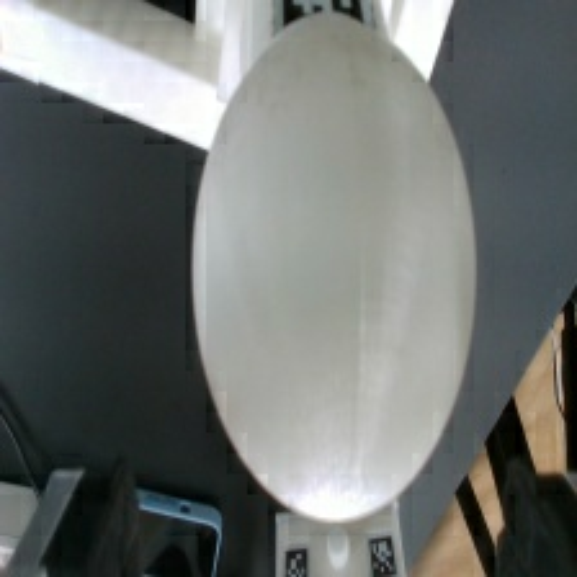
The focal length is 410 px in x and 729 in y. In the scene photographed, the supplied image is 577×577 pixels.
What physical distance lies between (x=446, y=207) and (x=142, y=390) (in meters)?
0.285

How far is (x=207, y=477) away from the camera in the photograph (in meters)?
0.360

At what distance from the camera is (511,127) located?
233mm

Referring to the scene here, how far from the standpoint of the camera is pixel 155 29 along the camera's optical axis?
0.625ft

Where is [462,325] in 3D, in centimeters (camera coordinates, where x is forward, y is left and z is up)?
(7.6, -3.2, -0.4)

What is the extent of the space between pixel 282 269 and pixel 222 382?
0.019 meters

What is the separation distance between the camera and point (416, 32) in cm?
17.9

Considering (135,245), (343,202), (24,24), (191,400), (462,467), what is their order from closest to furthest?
(343,202) < (24,24) < (135,245) < (191,400) < (462,467)

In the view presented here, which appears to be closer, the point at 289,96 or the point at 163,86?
the point at 289,96

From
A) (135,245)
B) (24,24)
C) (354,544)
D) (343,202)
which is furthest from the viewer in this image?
(354,544)

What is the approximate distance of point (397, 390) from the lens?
0.238 feet

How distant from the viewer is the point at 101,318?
284mm

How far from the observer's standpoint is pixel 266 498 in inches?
14.74

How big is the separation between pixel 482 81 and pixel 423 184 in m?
0.179

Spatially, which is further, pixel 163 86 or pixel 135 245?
pixel 135 245

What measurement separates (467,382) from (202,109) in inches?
9.36

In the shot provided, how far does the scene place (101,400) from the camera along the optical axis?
317mm

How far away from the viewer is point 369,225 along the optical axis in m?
0.069

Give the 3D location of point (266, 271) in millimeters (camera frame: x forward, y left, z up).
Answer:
(71, 5, 1)

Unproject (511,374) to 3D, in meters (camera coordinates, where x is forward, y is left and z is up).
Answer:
(0.316, -0.169, -0.040)

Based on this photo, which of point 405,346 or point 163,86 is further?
point 163,86

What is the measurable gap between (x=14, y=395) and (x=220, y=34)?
0.801 feet
